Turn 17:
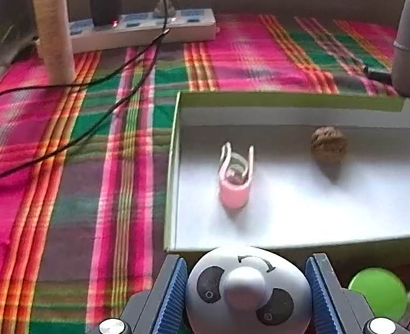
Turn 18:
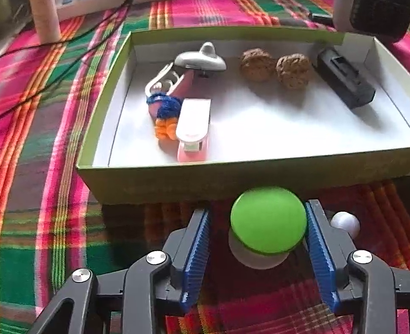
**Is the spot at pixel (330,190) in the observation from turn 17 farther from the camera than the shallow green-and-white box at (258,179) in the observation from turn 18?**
Yes.

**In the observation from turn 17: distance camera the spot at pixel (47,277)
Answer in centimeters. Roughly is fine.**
18 cm.

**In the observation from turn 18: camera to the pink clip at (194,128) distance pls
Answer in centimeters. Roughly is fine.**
14 cm.

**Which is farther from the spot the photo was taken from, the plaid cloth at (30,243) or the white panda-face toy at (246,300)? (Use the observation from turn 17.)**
The plaid cloth.

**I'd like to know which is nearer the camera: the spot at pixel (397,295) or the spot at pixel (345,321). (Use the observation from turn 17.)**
The spot at pixel (345,321).

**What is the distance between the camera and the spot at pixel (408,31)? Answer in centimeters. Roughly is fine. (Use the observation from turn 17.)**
28 cm.

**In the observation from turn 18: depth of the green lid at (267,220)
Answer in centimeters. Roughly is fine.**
10 cm.

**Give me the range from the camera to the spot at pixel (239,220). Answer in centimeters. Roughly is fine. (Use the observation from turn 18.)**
11 cm.

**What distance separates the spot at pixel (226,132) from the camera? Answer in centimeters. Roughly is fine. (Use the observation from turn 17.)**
27 cm.

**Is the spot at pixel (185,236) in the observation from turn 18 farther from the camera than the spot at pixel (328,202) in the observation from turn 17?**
No.

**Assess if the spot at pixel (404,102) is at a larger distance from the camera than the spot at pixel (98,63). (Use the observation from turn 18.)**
No.

